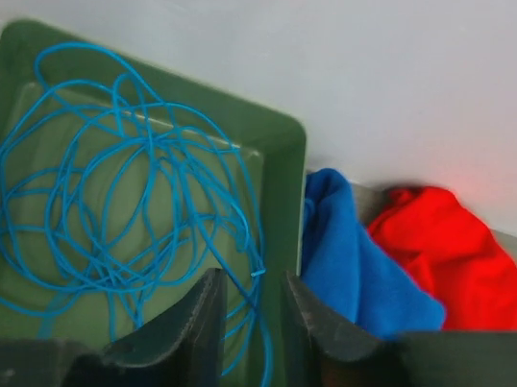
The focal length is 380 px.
Input: Is the green tray at <283, 191> less than 7 centimetres from the gripper's fingertips? Reply YES or NO.
Output: NO
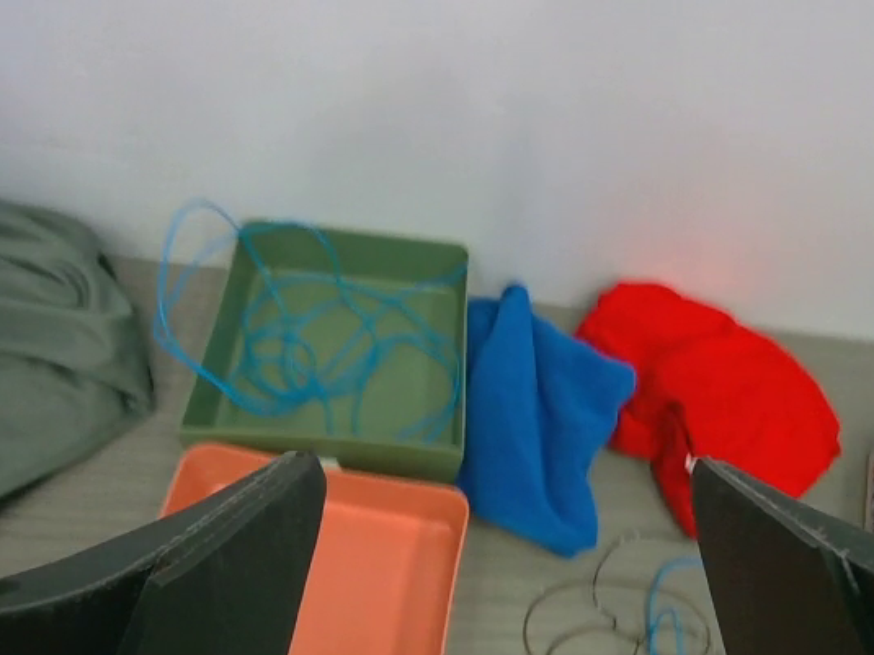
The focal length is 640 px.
Input: Is the red cloth at <716, 392> less than 100 centimetres from the gripper's fingertips? Reply YES or NO.
Output: YES
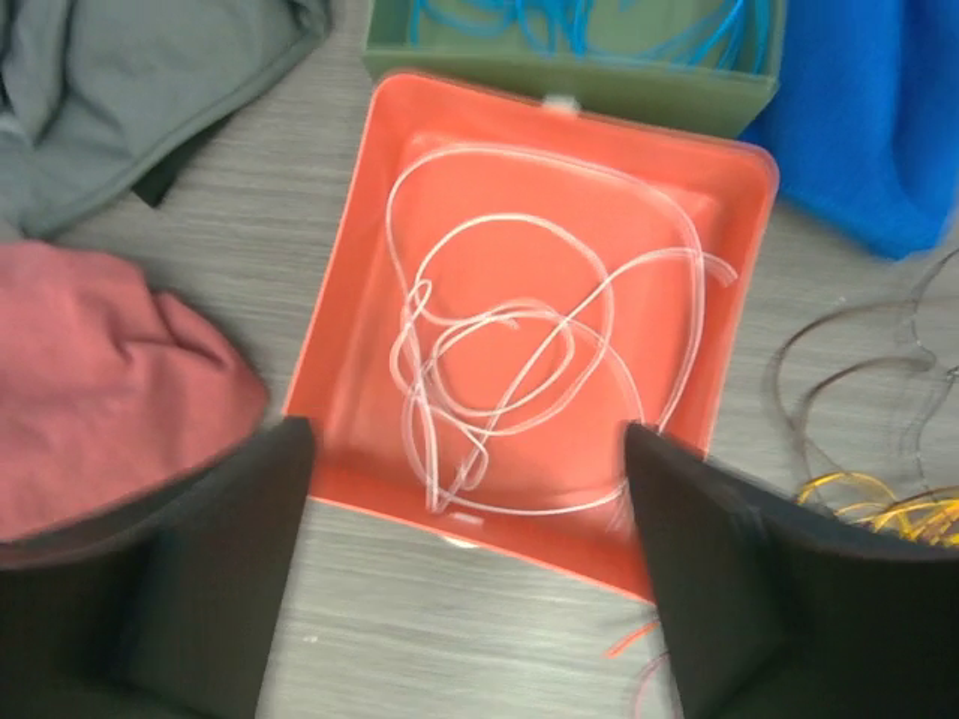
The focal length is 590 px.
Input: Is the green box at <568, 74> less than 30 centimetres from the gripper's fingertips? Reply YES or NO.
Output: YES
